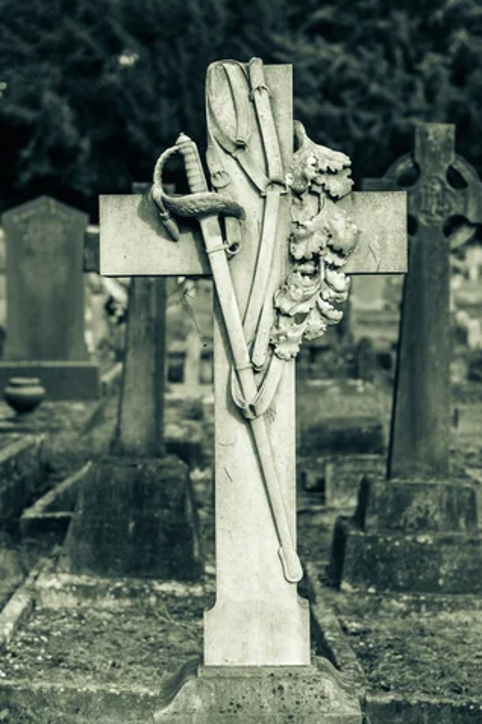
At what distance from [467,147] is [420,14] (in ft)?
12.9

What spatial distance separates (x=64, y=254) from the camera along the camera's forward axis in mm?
14536

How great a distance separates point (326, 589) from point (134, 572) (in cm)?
108

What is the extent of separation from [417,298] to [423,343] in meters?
0.26

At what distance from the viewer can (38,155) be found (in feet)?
117

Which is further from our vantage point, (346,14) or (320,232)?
(346,14)

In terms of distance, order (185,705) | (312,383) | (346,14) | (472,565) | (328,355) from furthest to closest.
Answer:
1. (346,14)
2. (328,355)
3. (312,383)
4. (472,565)
5. (185,705)

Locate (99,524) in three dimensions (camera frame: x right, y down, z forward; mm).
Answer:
(-792, 907, 7394)

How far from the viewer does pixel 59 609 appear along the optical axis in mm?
6974

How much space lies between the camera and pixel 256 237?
3.82 metres

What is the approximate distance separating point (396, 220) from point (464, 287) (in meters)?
22.8

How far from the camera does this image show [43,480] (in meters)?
10.1

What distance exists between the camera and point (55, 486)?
32.5 ft

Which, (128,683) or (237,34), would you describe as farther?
(237,34)

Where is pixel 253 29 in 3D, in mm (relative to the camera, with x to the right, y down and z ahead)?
(343, -8804, 35318)

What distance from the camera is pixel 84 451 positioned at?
10924 mm

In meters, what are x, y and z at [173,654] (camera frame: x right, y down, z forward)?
(-0.32, 1.38, 6.22)

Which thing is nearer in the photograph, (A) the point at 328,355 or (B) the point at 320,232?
(B) the point at 320,232

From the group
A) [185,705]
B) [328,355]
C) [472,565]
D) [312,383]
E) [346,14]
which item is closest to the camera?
[185,705]

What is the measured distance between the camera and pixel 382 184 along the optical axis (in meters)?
7.24

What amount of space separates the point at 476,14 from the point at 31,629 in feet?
103

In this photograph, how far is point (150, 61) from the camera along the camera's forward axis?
3583 centimetres

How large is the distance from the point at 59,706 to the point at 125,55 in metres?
33.3
